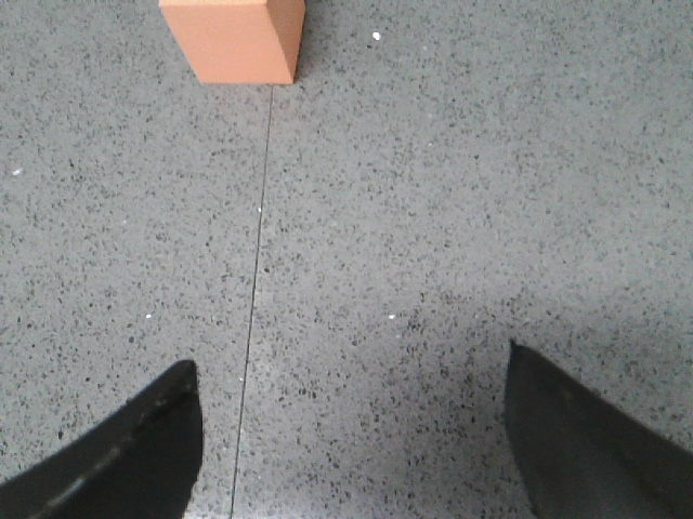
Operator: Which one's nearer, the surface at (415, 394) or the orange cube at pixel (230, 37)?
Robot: surface at (415, 394)
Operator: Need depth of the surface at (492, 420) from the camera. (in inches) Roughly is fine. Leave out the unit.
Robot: 10
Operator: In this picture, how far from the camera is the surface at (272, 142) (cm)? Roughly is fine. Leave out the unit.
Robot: 32
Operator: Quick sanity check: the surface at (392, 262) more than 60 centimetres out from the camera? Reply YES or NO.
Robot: NO
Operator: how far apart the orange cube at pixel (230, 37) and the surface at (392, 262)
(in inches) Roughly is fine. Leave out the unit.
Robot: 6
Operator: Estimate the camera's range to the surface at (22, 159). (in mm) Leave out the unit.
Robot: 331
